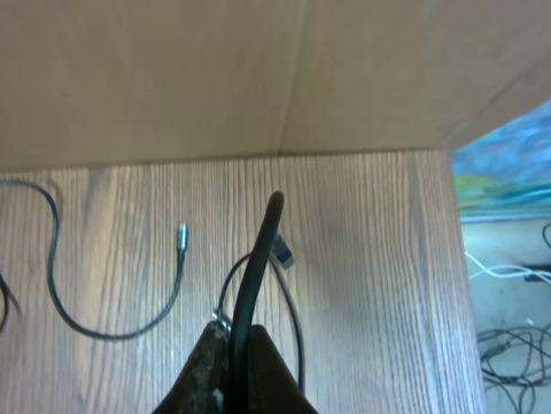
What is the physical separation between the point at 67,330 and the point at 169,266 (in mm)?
130

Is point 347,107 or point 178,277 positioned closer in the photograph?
point 347,107

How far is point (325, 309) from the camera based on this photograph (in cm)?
40.5

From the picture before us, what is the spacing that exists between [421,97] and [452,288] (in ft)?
0.72

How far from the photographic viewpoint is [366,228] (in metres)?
0.42

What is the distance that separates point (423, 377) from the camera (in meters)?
0.40

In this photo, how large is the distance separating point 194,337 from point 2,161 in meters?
0.28

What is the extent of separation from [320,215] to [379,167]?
0.09m

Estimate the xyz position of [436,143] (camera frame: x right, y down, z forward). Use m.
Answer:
(0.175, -0.070, 0.420)

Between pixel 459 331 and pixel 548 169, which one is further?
pixel 548 169

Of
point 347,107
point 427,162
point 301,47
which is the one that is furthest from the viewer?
point 427,162

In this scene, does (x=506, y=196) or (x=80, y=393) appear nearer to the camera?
(x=80, y=393)

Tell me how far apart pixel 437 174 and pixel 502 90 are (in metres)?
0.14

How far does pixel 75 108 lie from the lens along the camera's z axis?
27.8 centimetres

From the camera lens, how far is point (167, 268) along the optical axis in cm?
40.4

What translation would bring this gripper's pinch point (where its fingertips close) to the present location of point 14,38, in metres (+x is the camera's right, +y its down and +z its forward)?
(-0.136, -0.127, 0.097)

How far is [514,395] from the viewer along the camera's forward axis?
113.2 centimetres

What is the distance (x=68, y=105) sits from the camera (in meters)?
0.27

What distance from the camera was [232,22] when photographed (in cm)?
19.9

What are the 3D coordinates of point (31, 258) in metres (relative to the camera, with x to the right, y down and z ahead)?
(-0.275, 0.058, 0.397)

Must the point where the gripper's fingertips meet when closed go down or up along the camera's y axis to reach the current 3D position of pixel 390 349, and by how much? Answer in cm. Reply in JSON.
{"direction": "down", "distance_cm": 11.5}

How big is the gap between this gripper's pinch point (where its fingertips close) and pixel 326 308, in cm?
32.6

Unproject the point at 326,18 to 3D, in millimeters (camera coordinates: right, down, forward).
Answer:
(27, -102, 203)

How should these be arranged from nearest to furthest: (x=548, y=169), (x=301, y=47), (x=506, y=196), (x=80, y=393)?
(x=301, y=47), (x=80, y=393), (x=548, y=169), (x=506, y=196)

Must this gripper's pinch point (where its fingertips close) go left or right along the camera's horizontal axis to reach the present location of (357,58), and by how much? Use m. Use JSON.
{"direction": "right", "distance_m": 0.061}

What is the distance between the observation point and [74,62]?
0.22 m

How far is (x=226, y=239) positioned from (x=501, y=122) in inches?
11.79
